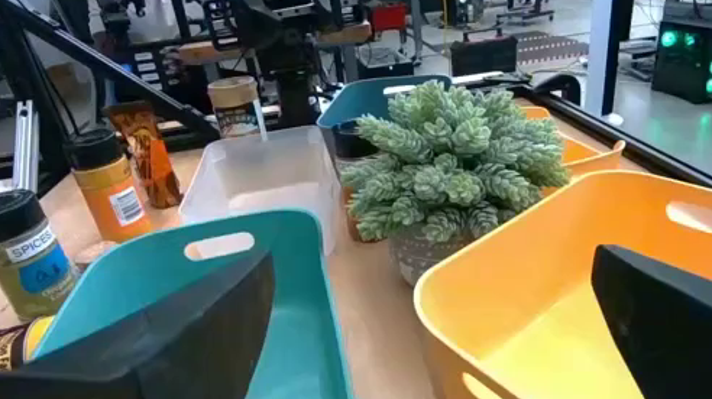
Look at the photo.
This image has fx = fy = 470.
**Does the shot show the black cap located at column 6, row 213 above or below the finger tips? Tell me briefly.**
The black cap located at column 6, row 213 appears above the finger tips in the shot.

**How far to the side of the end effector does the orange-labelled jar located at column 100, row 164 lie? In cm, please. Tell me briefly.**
Probably 27.1 cm to the left.

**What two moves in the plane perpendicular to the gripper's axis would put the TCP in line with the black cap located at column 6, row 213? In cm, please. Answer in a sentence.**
It's 27.0 cm to the left and 7.0 cm down in the gripper's frame.

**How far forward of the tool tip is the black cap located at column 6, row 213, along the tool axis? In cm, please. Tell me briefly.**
Estimated 19.6 cm.

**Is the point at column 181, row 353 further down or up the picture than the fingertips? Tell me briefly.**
The point at column 181, row 353 is further down in the picture.

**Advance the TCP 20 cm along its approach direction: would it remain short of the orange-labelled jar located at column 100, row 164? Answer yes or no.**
Yes.

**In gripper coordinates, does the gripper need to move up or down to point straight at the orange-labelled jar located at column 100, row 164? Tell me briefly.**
You'd move down.

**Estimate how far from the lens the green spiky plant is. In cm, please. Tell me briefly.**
Its depth is about 29.4 cm.

